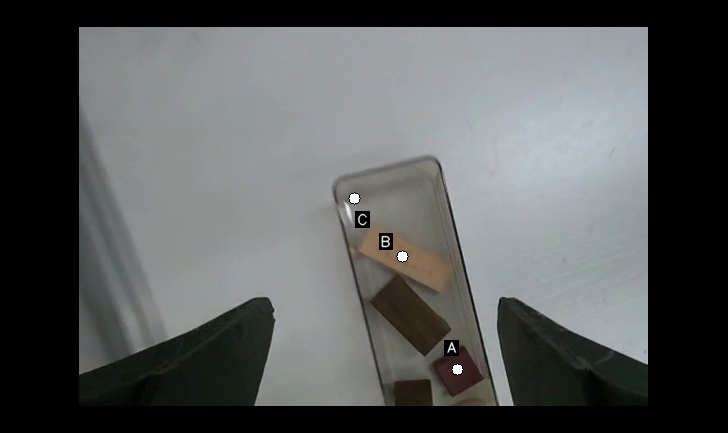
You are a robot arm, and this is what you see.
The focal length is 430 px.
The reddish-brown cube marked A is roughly 3 cm across.
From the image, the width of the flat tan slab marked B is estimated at 3 cm.
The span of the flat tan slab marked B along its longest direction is 8 cm.
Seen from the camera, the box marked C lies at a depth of 37 cm.
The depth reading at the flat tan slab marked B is 36 cm.
